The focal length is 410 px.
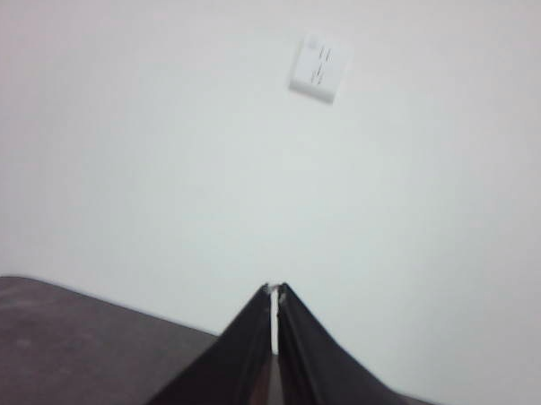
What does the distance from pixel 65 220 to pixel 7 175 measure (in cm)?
12.6

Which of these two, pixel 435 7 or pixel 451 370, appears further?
pixel 451 370

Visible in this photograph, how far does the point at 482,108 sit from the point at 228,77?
461mm

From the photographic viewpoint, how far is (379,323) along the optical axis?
2.516ft

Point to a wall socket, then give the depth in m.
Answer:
(321, 66), 0.714 m

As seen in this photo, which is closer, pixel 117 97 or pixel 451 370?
pixel 117 97

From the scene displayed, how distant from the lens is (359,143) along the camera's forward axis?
29.04 inches

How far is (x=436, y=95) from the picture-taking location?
2.400ft

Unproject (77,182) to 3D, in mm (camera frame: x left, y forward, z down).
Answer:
(341, 727, -36)

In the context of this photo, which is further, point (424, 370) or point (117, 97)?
point (424, 370)

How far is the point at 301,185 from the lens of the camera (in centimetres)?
74.3

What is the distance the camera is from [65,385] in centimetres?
47.4

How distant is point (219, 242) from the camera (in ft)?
2.45

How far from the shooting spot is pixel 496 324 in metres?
0.77

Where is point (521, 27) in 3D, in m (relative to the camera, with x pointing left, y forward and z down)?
(-0.450, 0.724, -0.315)

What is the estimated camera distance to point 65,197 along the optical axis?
729mm

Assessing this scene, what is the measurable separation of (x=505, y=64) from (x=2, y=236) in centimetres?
94.8

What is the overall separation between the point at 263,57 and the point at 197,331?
20.10 inches
